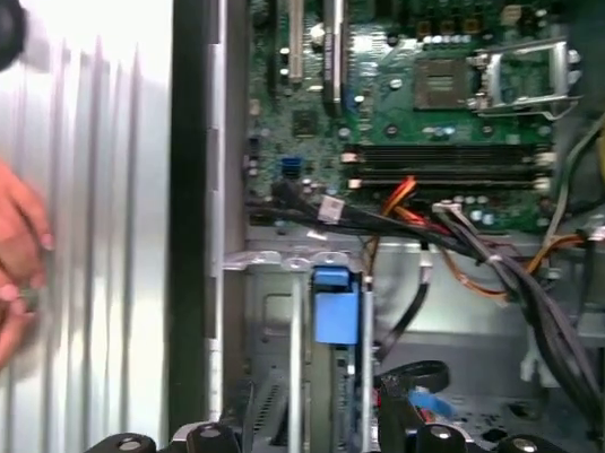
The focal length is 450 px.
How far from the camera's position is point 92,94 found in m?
0.411

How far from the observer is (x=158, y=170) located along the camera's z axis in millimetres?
403

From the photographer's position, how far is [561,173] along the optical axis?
0.360 meters

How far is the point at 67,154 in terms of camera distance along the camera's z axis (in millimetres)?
414

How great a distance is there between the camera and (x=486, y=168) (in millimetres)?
354

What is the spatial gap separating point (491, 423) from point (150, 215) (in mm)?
333

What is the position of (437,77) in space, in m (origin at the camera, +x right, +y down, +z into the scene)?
(0.109, -0.121, 0.363)

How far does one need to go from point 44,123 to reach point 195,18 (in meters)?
0.273

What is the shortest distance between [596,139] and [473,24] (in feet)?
0.428

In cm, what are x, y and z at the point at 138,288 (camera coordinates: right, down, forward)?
(-15.0, 5.7, 40.7)

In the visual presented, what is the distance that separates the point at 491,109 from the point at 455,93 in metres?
0.031

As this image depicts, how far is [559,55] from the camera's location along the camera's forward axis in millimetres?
334

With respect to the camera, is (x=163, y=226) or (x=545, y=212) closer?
(x=545, y=212)

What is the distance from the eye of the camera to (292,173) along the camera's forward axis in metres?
0.369

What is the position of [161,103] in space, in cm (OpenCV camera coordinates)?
(-12.9, -11.2, 40.2)

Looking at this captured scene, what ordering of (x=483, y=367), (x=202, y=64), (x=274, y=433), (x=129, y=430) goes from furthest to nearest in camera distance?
(x=129, y=430) → (x=483, y=367) → (x=274, y=433) → (x=202, y=64)

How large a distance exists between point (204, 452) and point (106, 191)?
14.13 inches

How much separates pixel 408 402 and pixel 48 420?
424mm

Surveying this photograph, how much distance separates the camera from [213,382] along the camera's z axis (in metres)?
0.232

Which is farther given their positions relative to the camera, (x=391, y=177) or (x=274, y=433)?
(x=391, y=177)

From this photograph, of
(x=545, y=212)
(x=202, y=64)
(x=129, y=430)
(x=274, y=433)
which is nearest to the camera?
(x=202, y=64)

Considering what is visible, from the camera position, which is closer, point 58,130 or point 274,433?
point 274,433

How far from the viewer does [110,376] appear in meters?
0.413
